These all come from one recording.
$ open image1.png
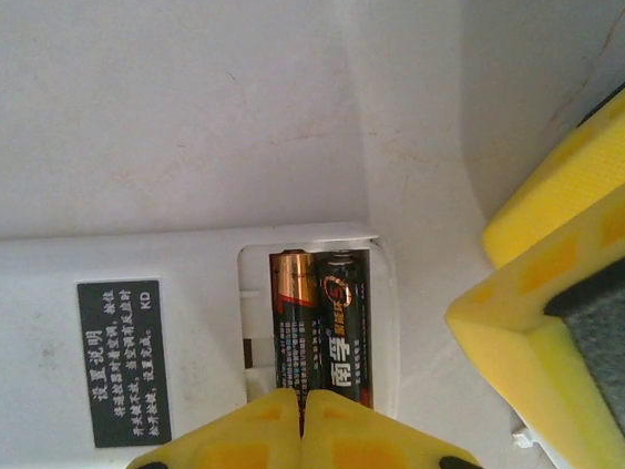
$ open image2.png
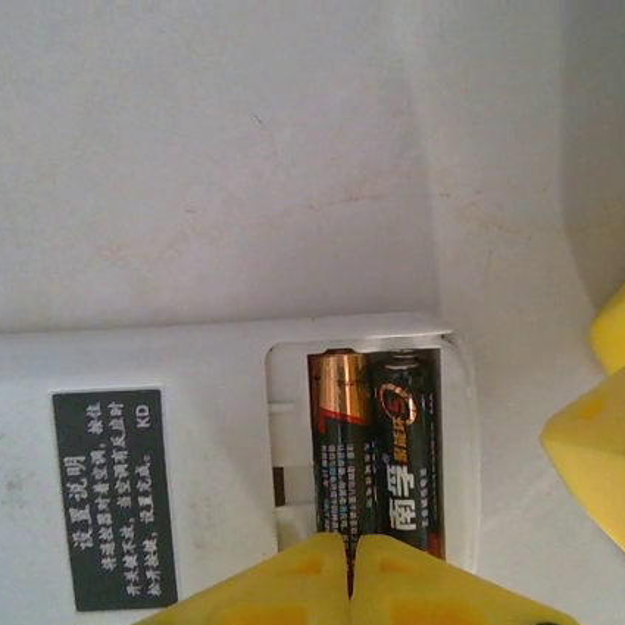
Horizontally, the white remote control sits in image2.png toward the left.
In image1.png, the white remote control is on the left.
